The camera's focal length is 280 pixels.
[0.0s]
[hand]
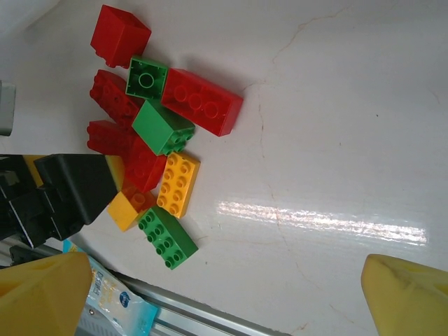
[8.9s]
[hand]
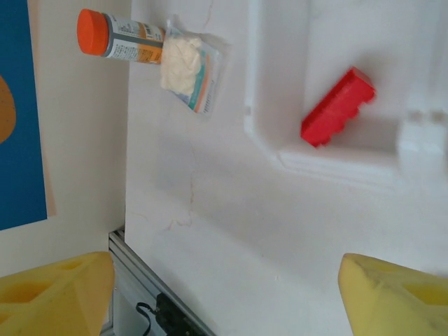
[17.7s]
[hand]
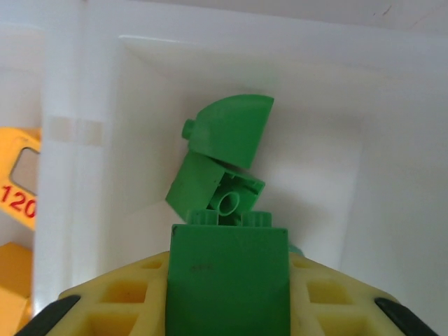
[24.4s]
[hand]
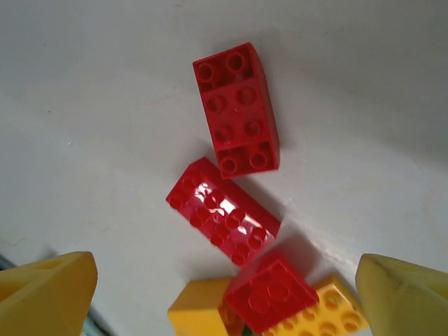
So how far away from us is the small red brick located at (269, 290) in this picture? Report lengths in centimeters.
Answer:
16
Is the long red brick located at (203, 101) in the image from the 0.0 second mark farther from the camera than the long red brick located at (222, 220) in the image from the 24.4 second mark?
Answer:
Yes
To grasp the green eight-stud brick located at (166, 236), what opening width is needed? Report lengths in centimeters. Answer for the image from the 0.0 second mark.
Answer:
4
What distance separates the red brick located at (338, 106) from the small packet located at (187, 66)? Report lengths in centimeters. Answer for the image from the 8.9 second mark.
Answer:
22
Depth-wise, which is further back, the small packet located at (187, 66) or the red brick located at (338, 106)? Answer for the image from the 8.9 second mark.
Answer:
small packet
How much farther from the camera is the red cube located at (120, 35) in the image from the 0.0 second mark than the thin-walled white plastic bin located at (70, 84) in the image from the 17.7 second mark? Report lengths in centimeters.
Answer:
16
